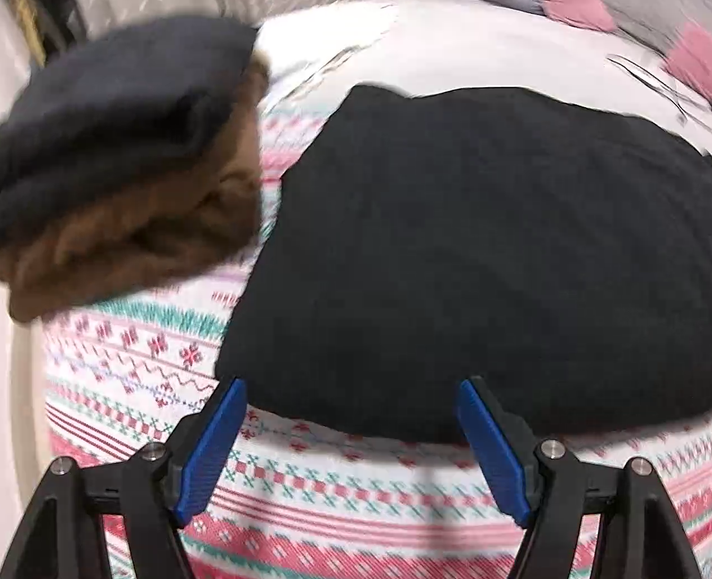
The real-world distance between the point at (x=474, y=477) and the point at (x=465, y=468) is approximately 0.7cm.
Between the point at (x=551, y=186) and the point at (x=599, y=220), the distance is 4.7cm.
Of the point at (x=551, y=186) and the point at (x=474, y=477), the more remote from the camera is the point at (x=551, y=186).
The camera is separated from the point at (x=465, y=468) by 16.3cm.
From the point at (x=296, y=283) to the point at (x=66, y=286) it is 19.0cm.
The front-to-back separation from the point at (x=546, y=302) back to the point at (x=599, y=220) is 3.6cm.
